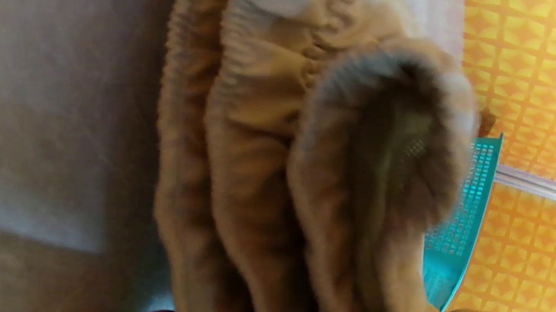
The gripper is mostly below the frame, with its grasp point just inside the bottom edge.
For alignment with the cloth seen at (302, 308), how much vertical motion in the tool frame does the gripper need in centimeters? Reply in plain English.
Shift 2 cm up to line up.

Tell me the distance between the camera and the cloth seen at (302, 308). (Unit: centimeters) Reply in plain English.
Roughly 7 cm.

